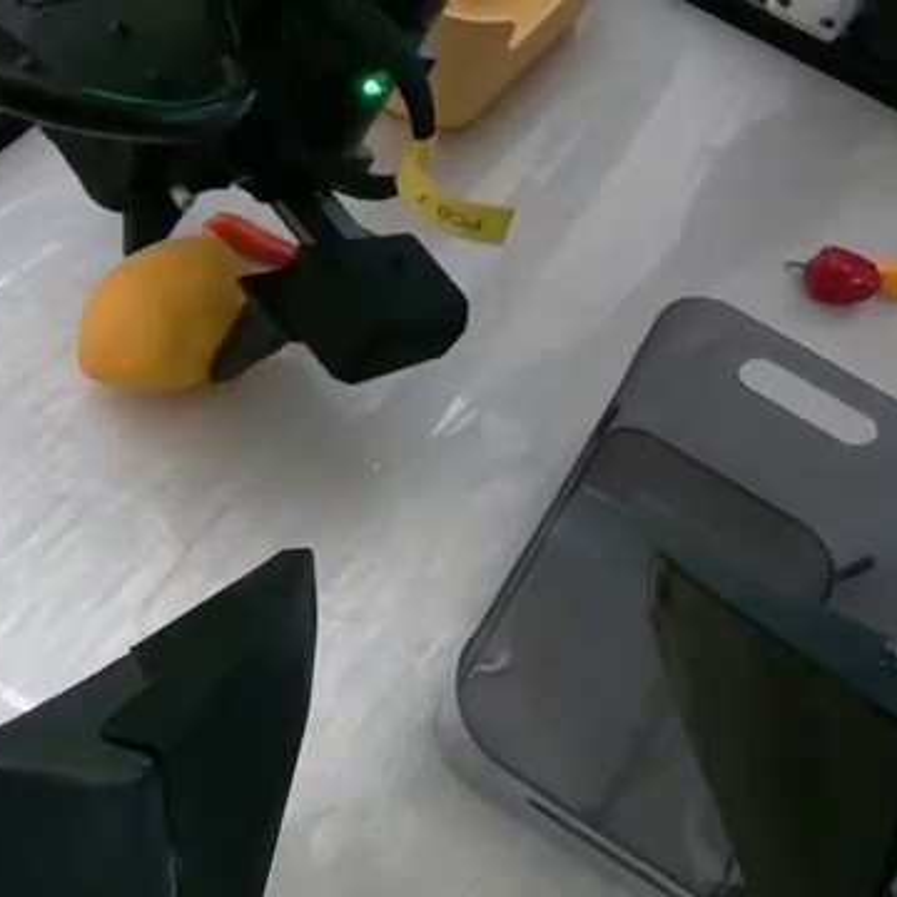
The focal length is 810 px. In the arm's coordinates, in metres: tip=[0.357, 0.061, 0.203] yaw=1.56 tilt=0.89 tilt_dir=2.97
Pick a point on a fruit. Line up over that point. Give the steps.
Fruit: at (165, 317)
Where the gripper would land: (328, 799)
Error right in the picture ≈ -0.074 m
Error up in the picture ≈ 0.161 m
Picture right, in the arm's axes = (cos(yaw), sin(yaw)) = (cos(1.56), sin(1.56)) = (0.011, 1.000)
Picture up, in the arm's axes = (-sin(yaw), cos(yaw)) = (-1.000, 0.011)
Move = error right × picture right + error up × picture up = -0.074 × (0.011, 1.000) + 0.161 × (-1.000, 0.011) = (-0.162, -0.072) m
New position = tip + move = (0.357, 0.061) + (-0.162, -0.072) = (0.195, -0.011) m
Distance to move = √((-0.162)² + (-0.072)²) = 0.177 m
Lined up already (within 0.02 m)? 0.177 ≥ 0.02, so no
